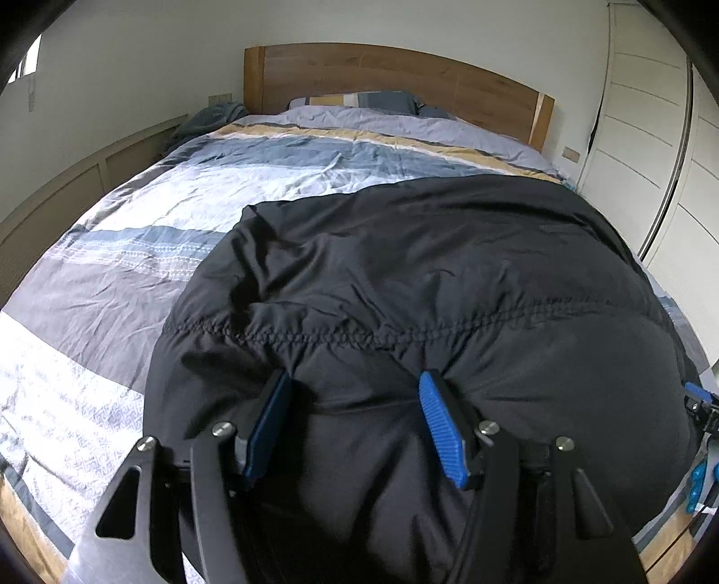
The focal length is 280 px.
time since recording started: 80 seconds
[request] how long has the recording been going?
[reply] it's been going for 80 seconds.
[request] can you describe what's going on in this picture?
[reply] a gripper with blue pads is in front of a big piece of black padded fabric in a bedroom. behind it there's a made bed against a pale wall, with white paneled doors off to the right.
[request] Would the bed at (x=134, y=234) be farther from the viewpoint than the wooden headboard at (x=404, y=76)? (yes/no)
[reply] No
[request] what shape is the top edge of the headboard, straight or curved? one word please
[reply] curved
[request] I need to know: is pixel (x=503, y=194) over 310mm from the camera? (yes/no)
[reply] No
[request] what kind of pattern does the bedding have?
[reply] it has wide stripes in white, grey, blue and tan.
